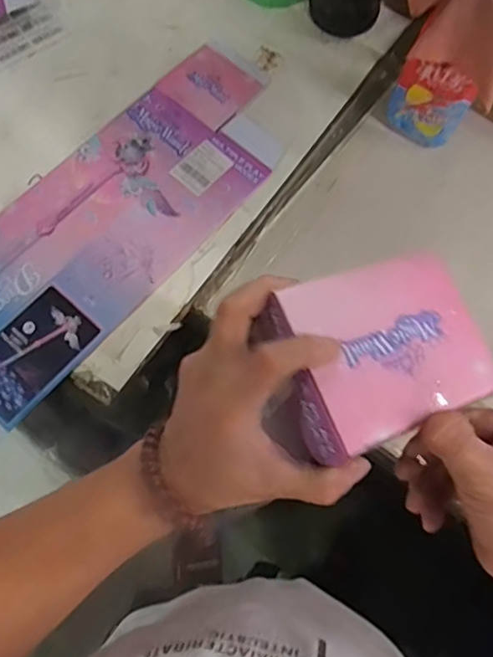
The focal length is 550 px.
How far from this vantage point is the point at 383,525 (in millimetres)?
1164

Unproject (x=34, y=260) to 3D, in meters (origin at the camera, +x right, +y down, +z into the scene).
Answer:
(-0.242, -0.079, 0.640)

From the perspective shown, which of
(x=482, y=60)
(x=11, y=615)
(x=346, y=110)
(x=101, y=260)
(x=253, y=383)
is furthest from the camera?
(x=346, y=110)

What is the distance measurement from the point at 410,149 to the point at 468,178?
0.082m

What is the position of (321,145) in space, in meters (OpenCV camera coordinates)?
(0.098, -0.238, 0.701)

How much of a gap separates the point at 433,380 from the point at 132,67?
0.627m

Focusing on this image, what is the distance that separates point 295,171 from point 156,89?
219mm

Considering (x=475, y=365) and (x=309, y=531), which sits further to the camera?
(x=309, y=531)

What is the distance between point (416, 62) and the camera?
0.606 m

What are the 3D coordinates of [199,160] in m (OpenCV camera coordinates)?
(-0.058, -0.212, 0.685)

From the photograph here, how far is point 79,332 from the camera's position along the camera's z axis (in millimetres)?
613

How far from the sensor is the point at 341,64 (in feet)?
2.442

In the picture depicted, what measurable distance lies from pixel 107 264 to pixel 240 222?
163 mm

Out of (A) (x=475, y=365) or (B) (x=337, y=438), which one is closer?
(B) (x=337, y=438)

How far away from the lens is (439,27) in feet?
1.793

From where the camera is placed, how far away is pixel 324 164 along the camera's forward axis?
69.5 cm

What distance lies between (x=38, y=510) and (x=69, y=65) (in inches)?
24.54

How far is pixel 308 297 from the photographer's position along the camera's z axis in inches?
11.87

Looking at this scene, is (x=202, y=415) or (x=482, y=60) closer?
(x=202, y=415)

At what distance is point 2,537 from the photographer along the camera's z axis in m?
0.325

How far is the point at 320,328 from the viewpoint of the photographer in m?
0.293

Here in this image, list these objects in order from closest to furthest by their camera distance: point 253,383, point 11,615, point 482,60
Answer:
point 253,383
point 11,615
point 482,60

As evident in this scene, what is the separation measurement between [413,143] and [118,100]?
391 millimetres
